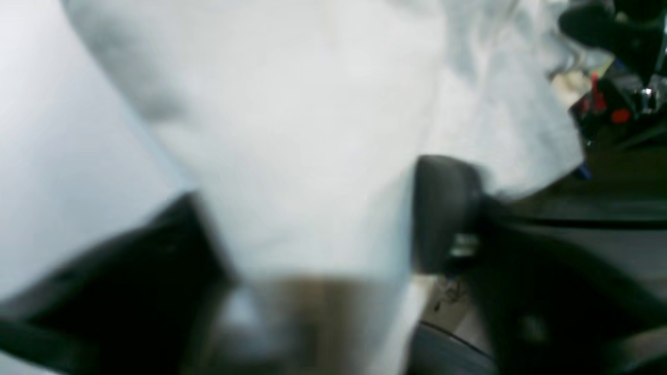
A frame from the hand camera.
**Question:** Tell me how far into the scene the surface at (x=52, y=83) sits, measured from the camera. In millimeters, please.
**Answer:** 72 millimeters

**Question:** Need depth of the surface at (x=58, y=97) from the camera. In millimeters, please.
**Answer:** 72 millimeters

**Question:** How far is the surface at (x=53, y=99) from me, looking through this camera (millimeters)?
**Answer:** 72 millimeters

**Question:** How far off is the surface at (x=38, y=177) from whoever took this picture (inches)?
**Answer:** 2.7 inches

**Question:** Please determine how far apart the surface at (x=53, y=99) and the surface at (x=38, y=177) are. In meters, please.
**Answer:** 0.021 meters

